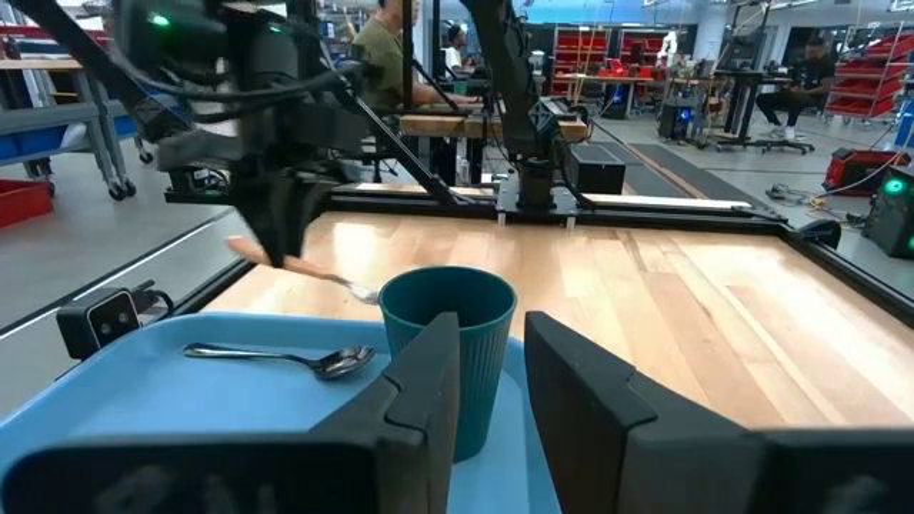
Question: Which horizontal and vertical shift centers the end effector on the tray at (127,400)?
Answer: Left 251mm, down 163mm.

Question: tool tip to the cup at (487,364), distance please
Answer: 162mm.

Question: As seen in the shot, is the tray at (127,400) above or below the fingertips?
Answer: Below.

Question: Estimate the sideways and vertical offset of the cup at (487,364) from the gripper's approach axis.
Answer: Right 7mm, down 96mm.

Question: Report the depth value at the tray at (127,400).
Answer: 336mm.

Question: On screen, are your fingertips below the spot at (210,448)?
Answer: No.

